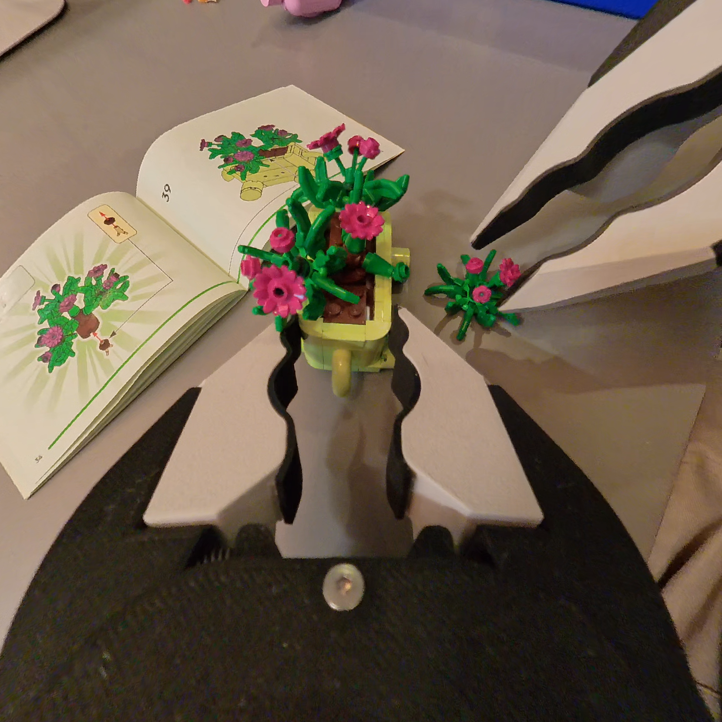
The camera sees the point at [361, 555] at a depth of 145 millimetres.
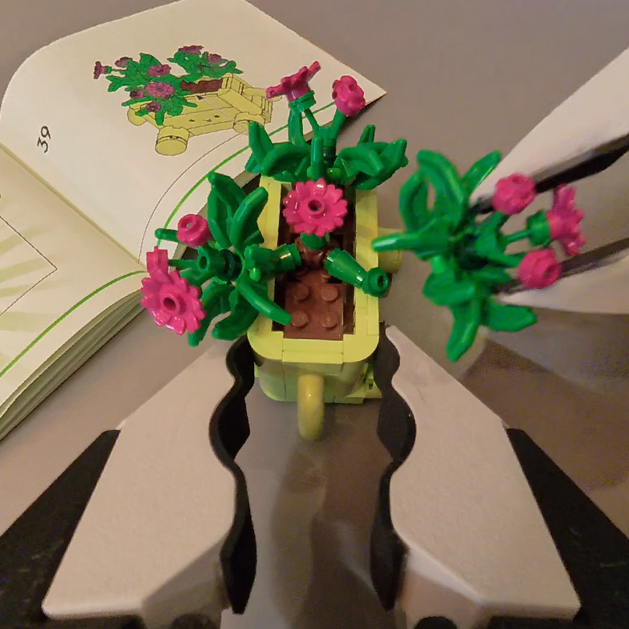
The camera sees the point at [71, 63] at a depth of 204 millimetres.
